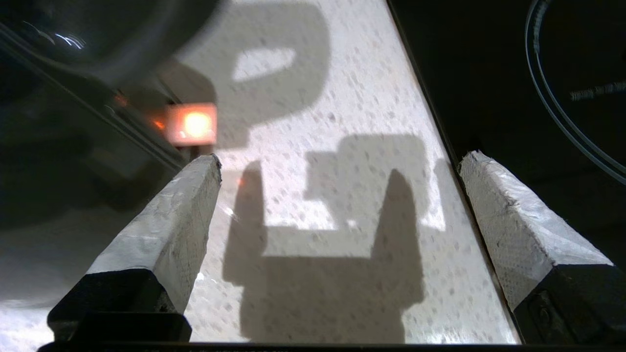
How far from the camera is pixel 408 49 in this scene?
0.198 m

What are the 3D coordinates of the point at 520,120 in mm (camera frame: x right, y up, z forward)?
(117, 34, 179)

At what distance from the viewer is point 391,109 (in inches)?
7.35

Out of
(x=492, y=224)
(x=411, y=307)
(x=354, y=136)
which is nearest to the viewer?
(x=492, y=224)

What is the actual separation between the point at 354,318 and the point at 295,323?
0.028 meters

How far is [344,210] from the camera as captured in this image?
0.551 ft

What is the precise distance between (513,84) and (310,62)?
0.400ft

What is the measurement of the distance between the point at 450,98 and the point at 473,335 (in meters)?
0.126

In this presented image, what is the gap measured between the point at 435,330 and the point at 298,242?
77 millimetres

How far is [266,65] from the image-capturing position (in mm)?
199

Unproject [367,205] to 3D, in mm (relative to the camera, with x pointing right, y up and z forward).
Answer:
(28, -14, 169)

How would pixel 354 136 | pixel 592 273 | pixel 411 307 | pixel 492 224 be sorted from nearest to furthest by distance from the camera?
pixel 592 273 < pixel 492 224 < pixel 411 307 < pixel 354 136

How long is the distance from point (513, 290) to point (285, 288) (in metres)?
0.100

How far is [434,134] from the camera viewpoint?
0.180 meters

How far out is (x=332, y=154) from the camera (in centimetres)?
17.8

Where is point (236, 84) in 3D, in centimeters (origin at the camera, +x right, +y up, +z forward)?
(-4.8, 5.9, 19.5)

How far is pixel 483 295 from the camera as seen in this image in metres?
0.152

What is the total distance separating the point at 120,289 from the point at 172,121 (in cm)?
8.4

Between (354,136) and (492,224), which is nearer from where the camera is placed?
(492,224)

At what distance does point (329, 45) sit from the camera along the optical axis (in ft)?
0.666

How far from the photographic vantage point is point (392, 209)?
0.167m

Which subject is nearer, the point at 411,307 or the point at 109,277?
the point at 109,277
